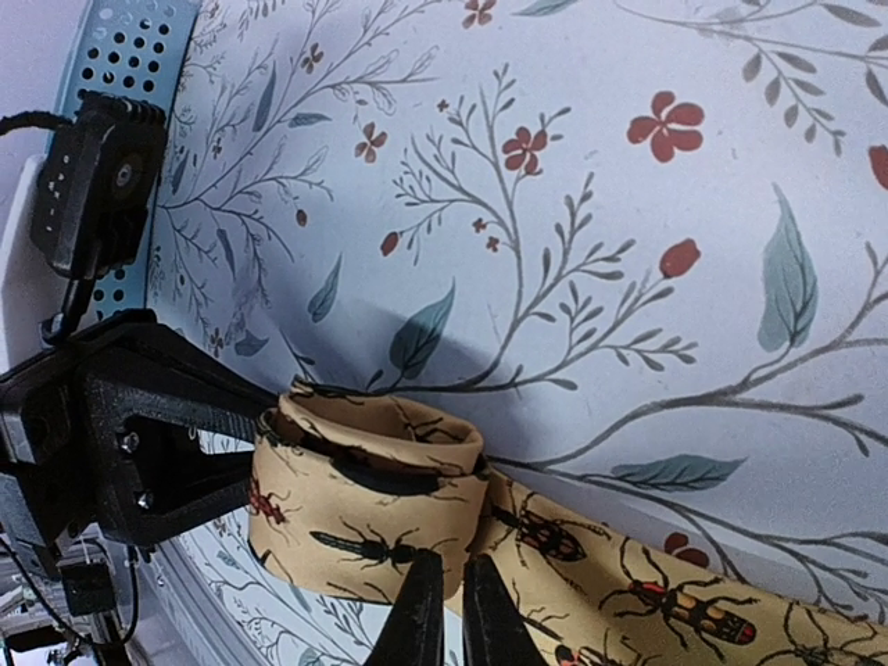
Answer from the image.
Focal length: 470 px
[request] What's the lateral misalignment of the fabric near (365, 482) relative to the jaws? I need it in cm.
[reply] 1.8 centimetres to the left
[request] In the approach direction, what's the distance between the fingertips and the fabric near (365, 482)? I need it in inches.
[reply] 0.4 inches
